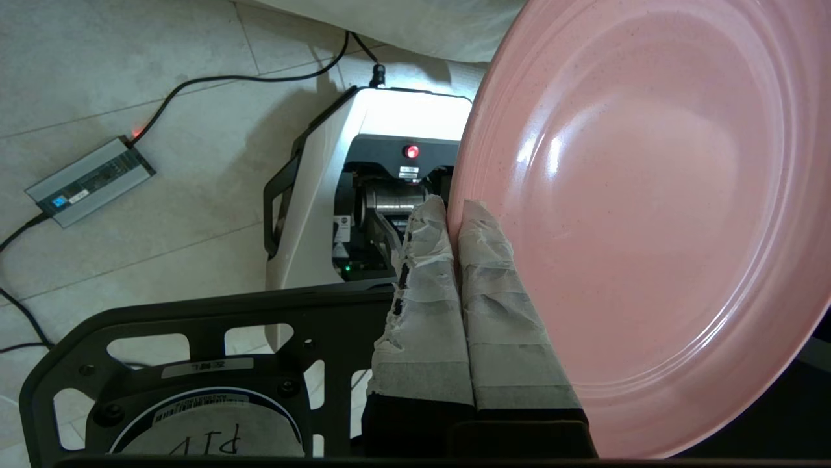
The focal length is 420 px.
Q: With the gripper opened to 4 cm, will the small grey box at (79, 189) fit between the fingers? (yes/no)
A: no
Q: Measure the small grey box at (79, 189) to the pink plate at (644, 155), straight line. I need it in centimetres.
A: around 104.6 cm
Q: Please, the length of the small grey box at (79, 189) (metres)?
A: around 0.217 m
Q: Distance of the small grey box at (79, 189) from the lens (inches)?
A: around 33.8 in
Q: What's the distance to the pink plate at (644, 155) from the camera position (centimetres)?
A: around 16.9 cm
